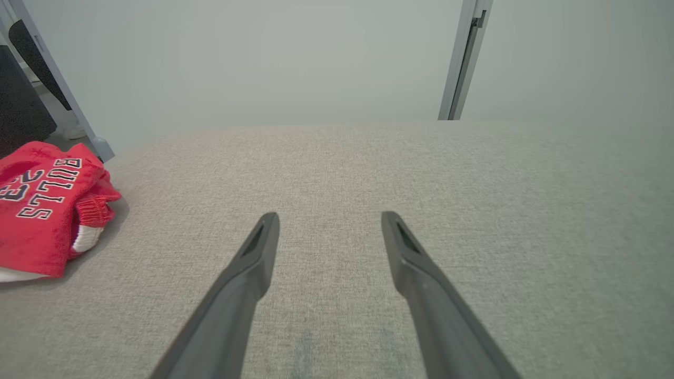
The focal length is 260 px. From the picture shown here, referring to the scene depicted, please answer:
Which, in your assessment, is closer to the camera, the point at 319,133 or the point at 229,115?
the point at 319,133

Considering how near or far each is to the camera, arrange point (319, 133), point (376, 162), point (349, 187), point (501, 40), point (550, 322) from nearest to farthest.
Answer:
point (550, 322)
point (349, 187)
point (376, 162)
point (319, 133)
point (501, 40)

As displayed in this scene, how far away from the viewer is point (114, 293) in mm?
178

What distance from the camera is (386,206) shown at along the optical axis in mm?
231

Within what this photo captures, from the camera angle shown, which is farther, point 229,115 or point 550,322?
point 229,115

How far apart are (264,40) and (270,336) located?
1.914ft

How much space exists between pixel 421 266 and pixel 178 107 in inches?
28.91

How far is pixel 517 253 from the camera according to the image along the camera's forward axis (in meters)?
0.186

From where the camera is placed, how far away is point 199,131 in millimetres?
411

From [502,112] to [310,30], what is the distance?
52.4 cm

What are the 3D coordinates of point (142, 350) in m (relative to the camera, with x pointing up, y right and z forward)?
(-0.098, -0.113, 0.149)

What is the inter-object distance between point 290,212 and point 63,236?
0.555ft

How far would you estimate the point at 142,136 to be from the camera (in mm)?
684

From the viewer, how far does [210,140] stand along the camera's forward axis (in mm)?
376

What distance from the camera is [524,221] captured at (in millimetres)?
209

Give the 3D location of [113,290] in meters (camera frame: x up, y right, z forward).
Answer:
(-0.076, -0.158, 0.180)

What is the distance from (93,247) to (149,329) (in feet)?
0.364

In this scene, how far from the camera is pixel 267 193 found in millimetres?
253

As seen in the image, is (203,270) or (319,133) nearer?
(203,270)

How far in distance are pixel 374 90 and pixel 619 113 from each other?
669 millimetres

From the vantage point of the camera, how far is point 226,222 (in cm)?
22.5

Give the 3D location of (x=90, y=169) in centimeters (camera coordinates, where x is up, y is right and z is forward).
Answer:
(1.3, -20.3, 20.9)

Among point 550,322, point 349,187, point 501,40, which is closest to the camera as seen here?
point 550,322
